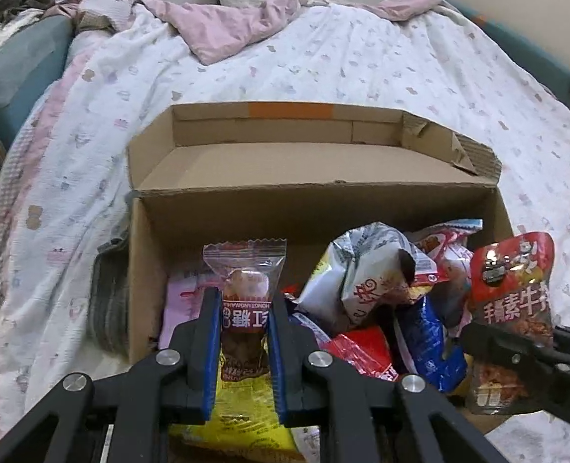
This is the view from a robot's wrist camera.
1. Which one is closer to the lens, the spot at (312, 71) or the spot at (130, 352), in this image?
The spot at (130, 352)
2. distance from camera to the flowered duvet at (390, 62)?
0.610m
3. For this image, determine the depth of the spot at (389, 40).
0.751m
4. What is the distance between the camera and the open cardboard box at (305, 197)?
0.194m
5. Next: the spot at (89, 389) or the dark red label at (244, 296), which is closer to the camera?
The spot at (89, 389)
